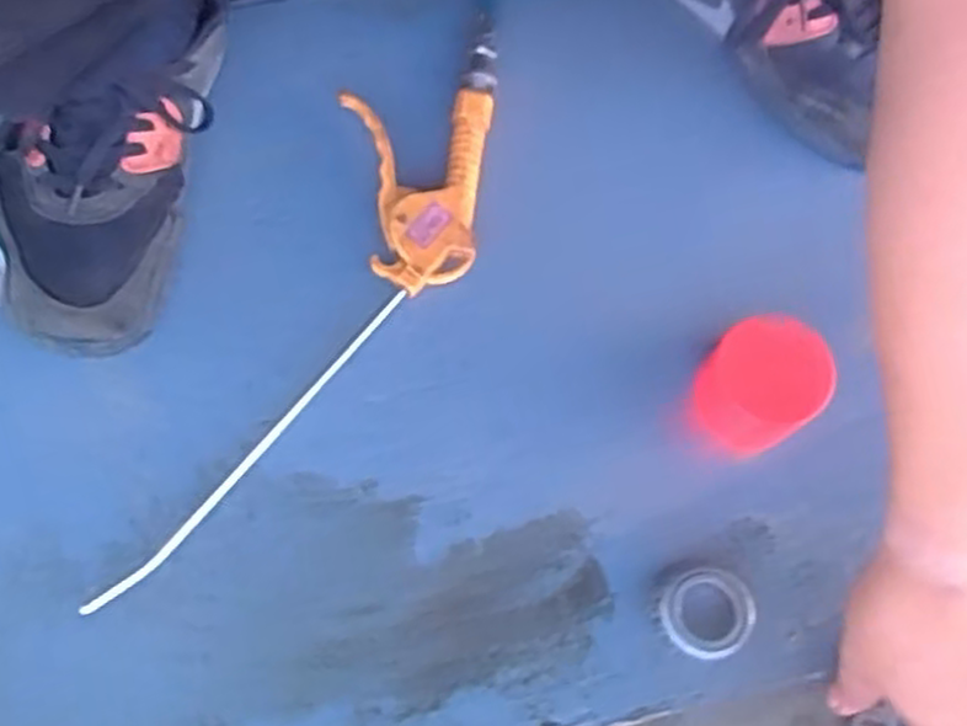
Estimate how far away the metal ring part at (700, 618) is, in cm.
49.5
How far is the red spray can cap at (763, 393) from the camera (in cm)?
52.4
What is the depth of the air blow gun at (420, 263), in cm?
53.6
